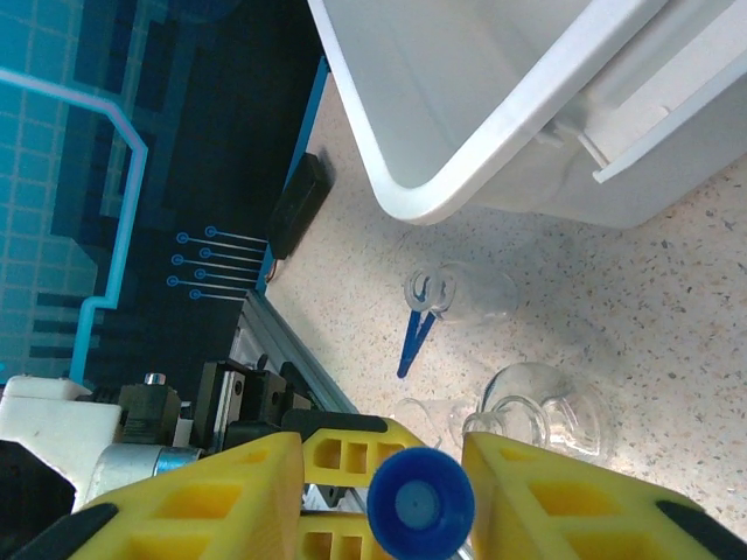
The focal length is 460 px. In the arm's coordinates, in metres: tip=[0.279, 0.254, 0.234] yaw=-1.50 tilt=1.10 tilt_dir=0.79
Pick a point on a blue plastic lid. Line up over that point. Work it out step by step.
Blue plastic lid: pixel (421, 498)
Going straight down, the gripper lands at: (742, 426)
Offset right in the picture ≈ 0.023 m (measured in the arm's xy plane; from this camera angle, the point appears left of the landing spot)
Offset up in the picture ≈ -0.004 m
Picture right, in the arm's axes = (cos(yaw), sin(yaw)) = (cos(-1.50), sin(-1.50)) = (0.071, -0.997)
Picture up, in the arm's axes = (-sin(yaw), cos(yaw)) = (0.997, 0.071)
Move = offset right × picture right + offset up × picture up = 0.023 × (0.071, -0.997) + (-0.004) × (0.997, 0.071) = (-0.002, -0.023) m
New position = tip + move = (0.279, 0.254) + (-0.002, -0.023) = (0.277, 0.231) m
Distance to move = √((-0.002)² + (-0.023)²) = 0.023 m
Lined up before the move (within 0.02 m)? 0.023 ≥ 0.02, so no
